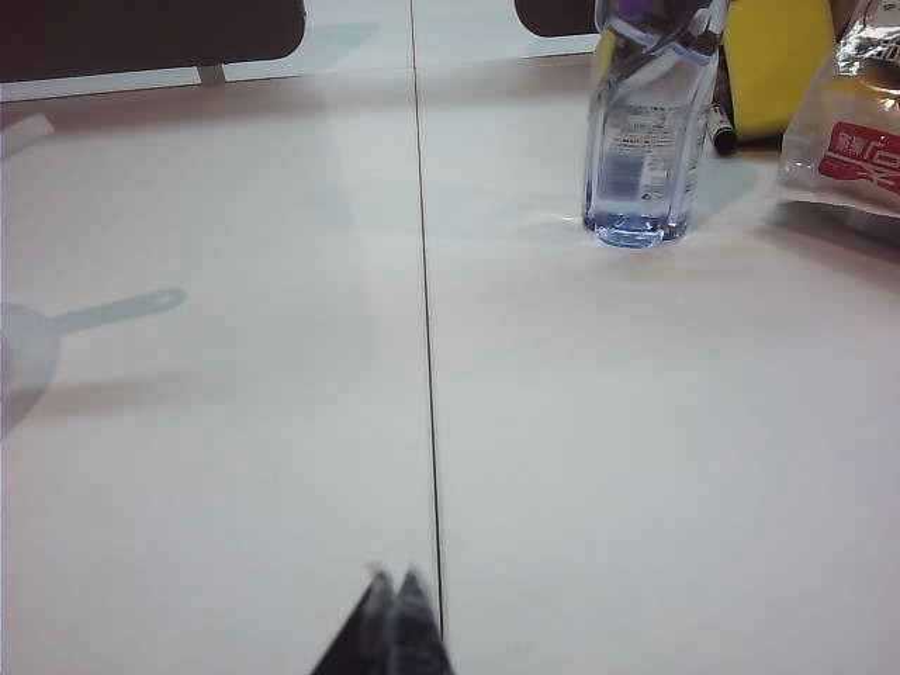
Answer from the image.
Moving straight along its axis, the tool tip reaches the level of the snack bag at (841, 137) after 27.5 cm.
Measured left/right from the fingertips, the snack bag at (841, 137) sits 19.9 cm to the right.
